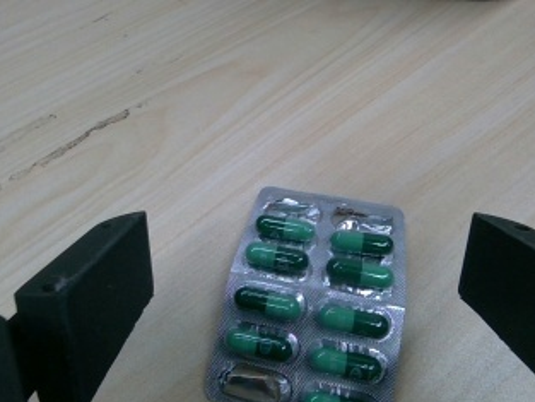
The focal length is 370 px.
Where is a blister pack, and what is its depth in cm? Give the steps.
Position in the image: (310, 339)
Opposite edges: (227, 293), (403, 317)
Apparent size = sqrt((403 - 227)^2 + (317 - 293)^2) = 178 px
Physical size: about 5.8 cm
Distance from the camera = focal length * physical size / apparent size = 370 * 5.8 / 178 = 12.1 cm
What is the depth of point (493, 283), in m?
0.084
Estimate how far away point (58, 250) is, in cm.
14.8
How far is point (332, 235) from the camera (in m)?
0.133
